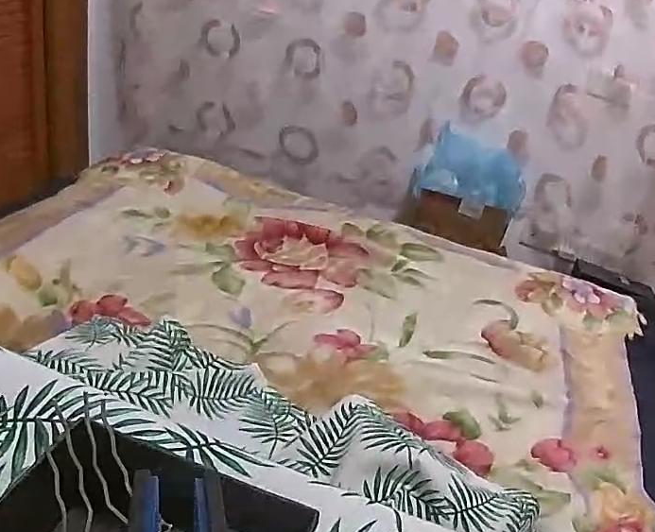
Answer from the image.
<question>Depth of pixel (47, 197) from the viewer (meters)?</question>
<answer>1.203 m, roughly.</answer>
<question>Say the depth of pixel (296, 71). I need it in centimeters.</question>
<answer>It's roughly 200.5 cm from the lens.</answer>
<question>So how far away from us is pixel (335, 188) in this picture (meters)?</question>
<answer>Its depth is about 2.155 m.</answer>
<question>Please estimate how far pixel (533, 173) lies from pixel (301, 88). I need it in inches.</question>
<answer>I'd say 33.8 in.</answer>
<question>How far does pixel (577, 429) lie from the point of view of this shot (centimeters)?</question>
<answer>Roughly 86.3 cm from the viewpoint.</answer>
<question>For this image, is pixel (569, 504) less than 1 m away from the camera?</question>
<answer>yes</answer>
